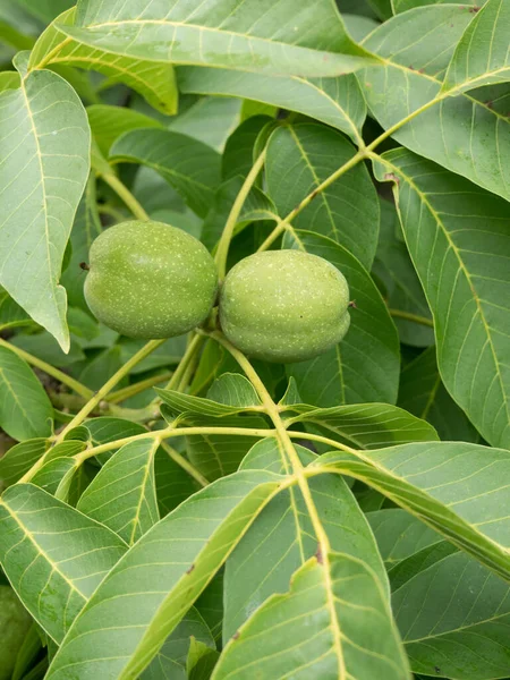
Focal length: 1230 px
<question>From the round green fruit seen at column 285, row 306, how far is the green walnut seen at column 150, row 280?
Options: 2 inches | 4 inches</question>
<answer>2 inches</answer>
<question>Wider than 3 inches? I mean the round green fruit seen at column 285, row 306.
Options: Yes | No</question>
<answer>No</answer>
